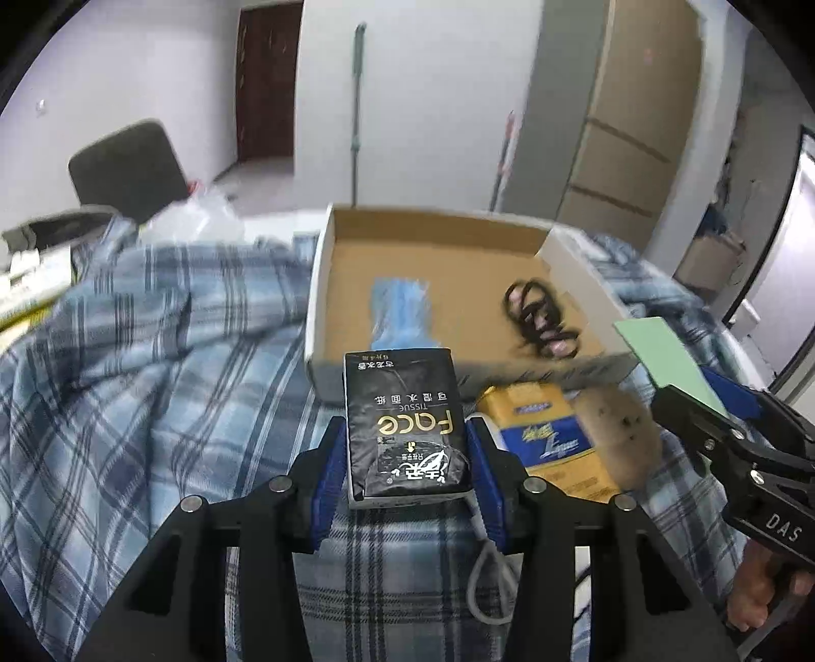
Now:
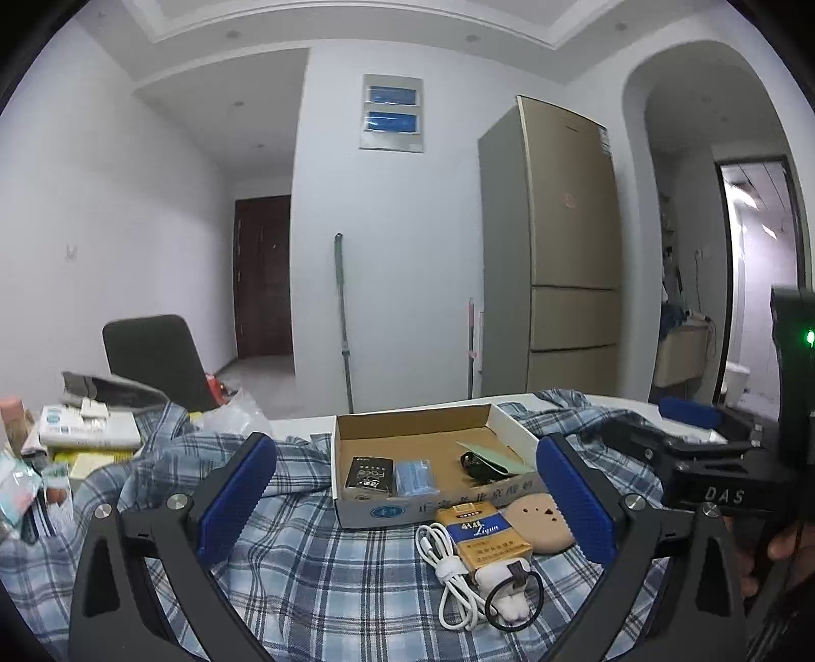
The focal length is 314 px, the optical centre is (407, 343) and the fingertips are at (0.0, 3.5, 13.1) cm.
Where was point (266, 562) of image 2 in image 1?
[193, 482]
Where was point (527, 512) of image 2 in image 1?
[604, 415]
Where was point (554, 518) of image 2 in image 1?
[633, 435]
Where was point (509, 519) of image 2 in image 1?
[587, 427]
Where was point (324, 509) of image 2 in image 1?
[296, 361]
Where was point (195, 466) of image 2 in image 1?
[109, 308]
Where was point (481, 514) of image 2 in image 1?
[550, 410]
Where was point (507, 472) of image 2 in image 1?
[575, 336]
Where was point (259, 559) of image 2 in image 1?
[185, 473]
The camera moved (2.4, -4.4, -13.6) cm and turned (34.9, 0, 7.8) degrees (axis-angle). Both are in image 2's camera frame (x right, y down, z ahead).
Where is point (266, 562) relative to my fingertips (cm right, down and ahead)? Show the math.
Same point in image 1: (193, 482)
Lens distortion: noticeable, but triangulation still works here
Corrected for the turn = (193, 482) rotated by (-34.9, 0, -7.8) degrees = (71, 933)
Shift in y = 933 − 562 = 371 px
Pixels from centre = 933 − 343 = 590 px
Depth = (focal length × move down − pixels from centre × move ahead) / shift = (314 × (-4.4) − 590 × (-13.6)) / 371 = (-1381.6 − (-8024)) / 371 = 6642.4 / 371 = 17.9 cm
Right of the camera ≈ -10.8 cm
Down from the camera ≈ 16.8 cm
From the fingertips = (right, down, depth) − fingertips = (-10.8, 16.8, 17.9) − (0.0, 3.5, 13.1) = (-10.8, 13.3, 4.8) cm
If I closed now, would that point be between the fingertips? no
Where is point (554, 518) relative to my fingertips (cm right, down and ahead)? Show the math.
Same point in image 1: (633, 435)
Lens distortion: too large to triangulate
Depth by eye ≈ 24.1 cm
Right of the camera ≈ 14.1 cm
Down from the camera ≈ 16.6 cm
From the fingertips = (right, down, depth) − fingertips = (14.1, 16.6, 24.1) − (0.0, 3.5, 13.1) = (14.1, 13.1, 11.0) cm
If I closed now, would that point be between the fingertips? no
